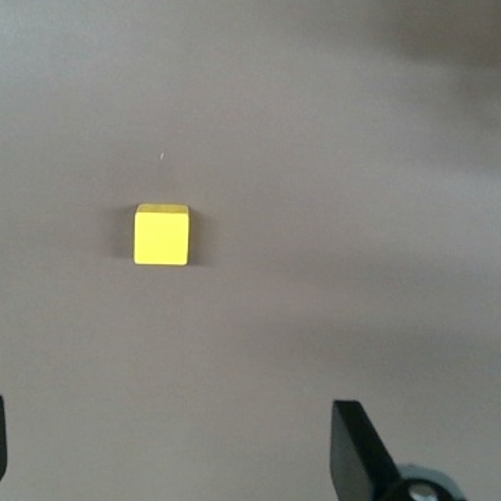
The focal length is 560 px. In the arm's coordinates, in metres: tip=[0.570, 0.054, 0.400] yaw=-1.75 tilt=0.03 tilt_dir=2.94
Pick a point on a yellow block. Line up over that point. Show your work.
Yellow block: pixel (164, 224)
Going straight down, the gripper lands at: (196, 212)
Error right in the picture ~ -0.029 m
Error up in the picture ~ -0.003 m
Picture right, in the arm's axes = (cos(yaw), sin(yaw)) = (cos(-1.75), sin(-1.75)) = (-0.178, -0.984)
Picture up, in the arm's axes = (-sin(yaw), cos(yaw)) = (0.984, -0.178)
Move = error right * picture right + error up * picture up = -0.029 * (-0.178, -0.984) + (-0.003) * (0.984, -0.178) = (0.002, 0.029) m
Target = tip + move = (0.570, 0.054) + (0.002, 0.029) = (0.572, 0.083) m
Distance to move = sqrt(0.002**2 + 0.029**2) = 0.029 m
Lined up before moving (within 0.02 m)? 0.029 >= 0.02, so no
